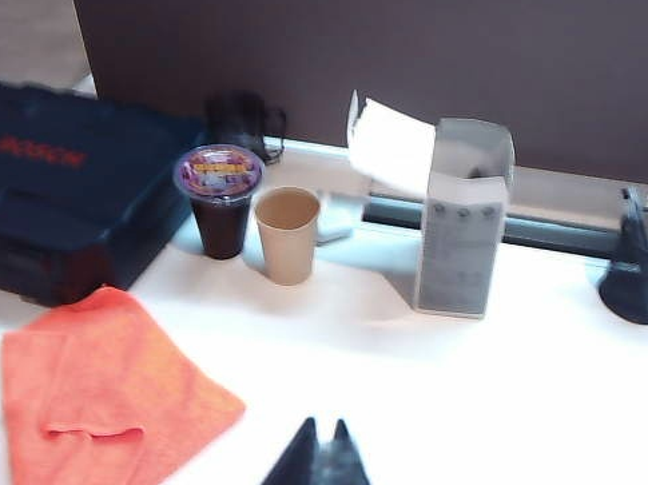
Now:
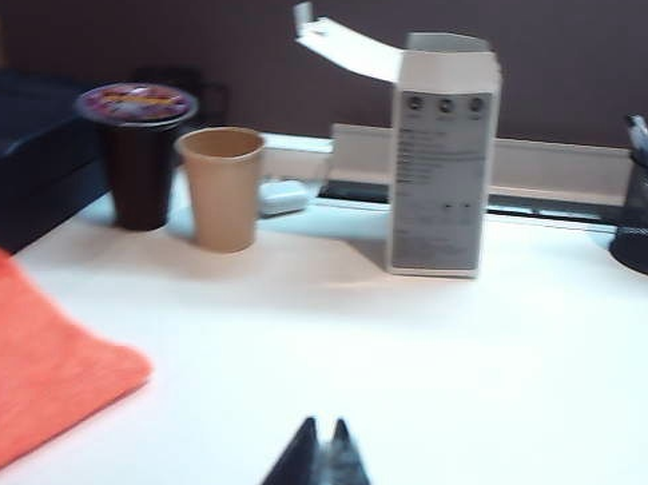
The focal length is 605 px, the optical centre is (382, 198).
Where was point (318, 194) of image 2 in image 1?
[362, 216]
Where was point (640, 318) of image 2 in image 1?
[606, 366]
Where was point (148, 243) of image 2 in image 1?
[232, 275]
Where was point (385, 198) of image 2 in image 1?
[417, 222]
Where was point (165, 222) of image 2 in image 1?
[241, 249]
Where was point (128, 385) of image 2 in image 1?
[232, 422]
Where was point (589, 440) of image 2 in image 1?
[544, 479]
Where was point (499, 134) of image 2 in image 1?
[520, 158]
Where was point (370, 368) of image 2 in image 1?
[397, 408]
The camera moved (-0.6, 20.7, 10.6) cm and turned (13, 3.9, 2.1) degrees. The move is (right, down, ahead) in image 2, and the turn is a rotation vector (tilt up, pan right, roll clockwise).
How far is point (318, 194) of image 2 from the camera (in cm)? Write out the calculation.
Same point in image 1: (362, 216)
Lens distortion: small
Corrected for the turn = (362, 216) rotated by (-13, -3.9, -2.1) degrees = (322, 359)
Parallax in y = 359 - 194 = 165 px
Pixels from centre = 359 - 198 = 161 px
Depth = (focal length · move down - pixels from centre · move ahead) / parallax = (605 · 20.7 - 161 · 10.6) / 165 = (12523.5 - 1706.6) / 165 = 10816.9 / 165 = 65.6 cm
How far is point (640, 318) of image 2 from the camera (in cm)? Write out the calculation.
Same point in image 1: (606, 366)
Lens distortion: small
Corrected for the turn = (606, 366) rotated by (-13, -3.9, -2.1) degrees = (587, 512)
Parallax in y = 512 - 318 = 194 px
Pixels from centre = 512 - 198 = 314 px
Depth = (focal length · move down - pixels from centre · move ahead) / parallax = (605 · 20.7 - 314 · 10.6) / 194 = (12523.5 - 3328.4) / 194 = 9195.1 / 194 = 47.4 cm
